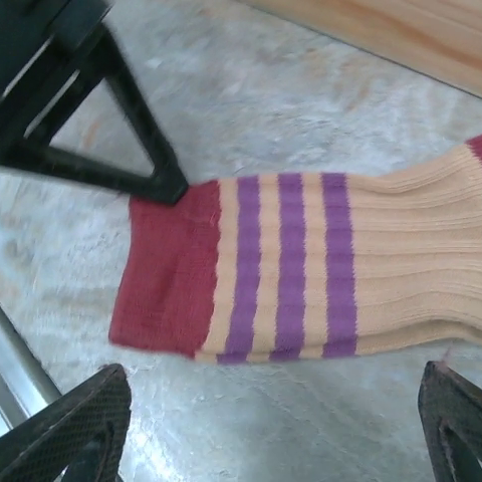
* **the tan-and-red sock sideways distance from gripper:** 3 millimeters to the right.
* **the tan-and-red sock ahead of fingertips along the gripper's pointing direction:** 87 millimeters.
